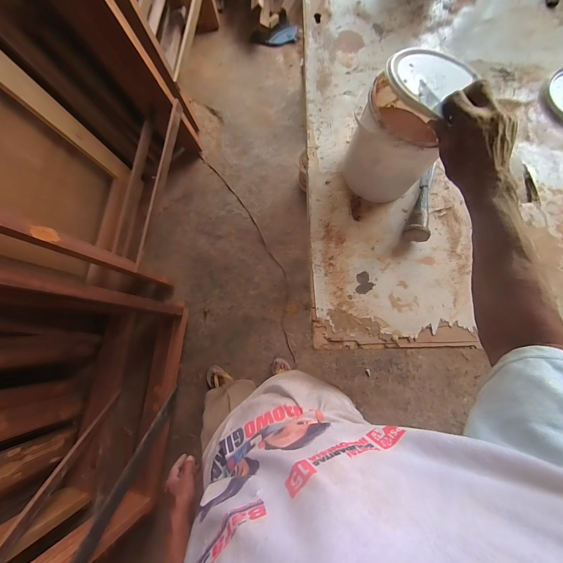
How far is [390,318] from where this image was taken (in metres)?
0.534

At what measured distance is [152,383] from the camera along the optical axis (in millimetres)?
1226

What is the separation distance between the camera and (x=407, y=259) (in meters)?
0.564

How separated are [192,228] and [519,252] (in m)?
1.434

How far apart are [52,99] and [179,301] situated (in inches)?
37.57

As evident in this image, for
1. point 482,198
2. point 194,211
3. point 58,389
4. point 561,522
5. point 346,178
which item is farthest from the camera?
point 194,211

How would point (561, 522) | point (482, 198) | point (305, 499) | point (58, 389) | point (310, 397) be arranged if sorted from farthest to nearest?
point (58, 389) > point (310, 397) > point (482, 198) > point (305, 499) > point (561, 522)

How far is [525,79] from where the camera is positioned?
2.197ft

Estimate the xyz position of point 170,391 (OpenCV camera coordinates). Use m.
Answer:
(-0.548, 0.540, 1.247)

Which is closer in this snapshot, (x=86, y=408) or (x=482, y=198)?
(x=482, y=198)

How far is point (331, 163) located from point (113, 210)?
3.659 ft

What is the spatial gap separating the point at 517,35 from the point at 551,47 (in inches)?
3.80

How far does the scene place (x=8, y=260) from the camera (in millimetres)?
935

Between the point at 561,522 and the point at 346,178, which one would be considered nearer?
the point at 561,522

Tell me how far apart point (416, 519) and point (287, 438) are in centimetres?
19.9

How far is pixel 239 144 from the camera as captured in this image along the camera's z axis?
5.242 ft

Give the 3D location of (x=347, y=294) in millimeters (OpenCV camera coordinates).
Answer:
(143, 29, 547)

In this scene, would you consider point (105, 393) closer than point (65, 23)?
No

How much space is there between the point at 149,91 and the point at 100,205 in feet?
1.983

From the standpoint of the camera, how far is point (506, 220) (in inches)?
12.84

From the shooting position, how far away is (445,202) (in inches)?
23.59

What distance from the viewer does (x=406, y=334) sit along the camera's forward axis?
52.8 centimetres

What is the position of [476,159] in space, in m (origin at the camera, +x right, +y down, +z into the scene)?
(0.257, -0.160, 0.333)
